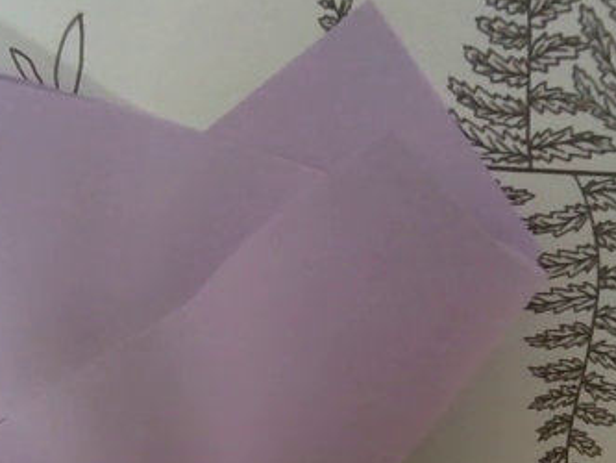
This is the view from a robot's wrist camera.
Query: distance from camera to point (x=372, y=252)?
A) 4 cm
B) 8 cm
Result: B
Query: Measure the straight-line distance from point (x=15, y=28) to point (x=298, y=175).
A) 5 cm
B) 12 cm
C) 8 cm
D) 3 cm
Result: D
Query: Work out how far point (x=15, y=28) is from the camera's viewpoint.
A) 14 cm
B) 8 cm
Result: B
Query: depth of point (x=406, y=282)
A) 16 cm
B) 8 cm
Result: B
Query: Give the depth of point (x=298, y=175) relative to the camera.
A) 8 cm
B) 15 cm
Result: A
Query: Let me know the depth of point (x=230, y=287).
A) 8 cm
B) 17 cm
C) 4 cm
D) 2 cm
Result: A
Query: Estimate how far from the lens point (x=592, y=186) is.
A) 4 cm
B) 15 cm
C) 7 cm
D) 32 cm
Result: C
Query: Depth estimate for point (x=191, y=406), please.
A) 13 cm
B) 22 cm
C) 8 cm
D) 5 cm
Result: C
